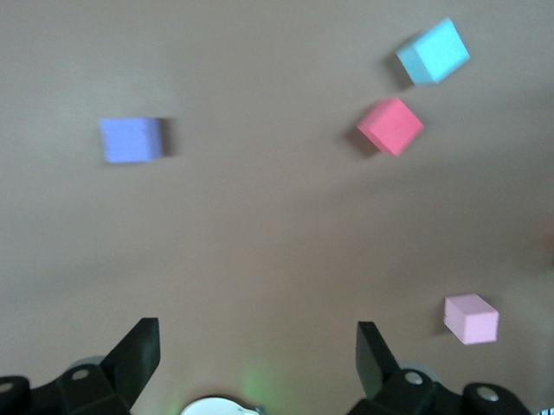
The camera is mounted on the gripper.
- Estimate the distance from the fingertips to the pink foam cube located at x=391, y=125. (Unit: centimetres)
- 41.3 centimetres.
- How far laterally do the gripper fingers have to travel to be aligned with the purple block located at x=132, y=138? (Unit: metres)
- 0.195 metres to the left.
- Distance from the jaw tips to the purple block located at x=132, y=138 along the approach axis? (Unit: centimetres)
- 31.1 centimetres.
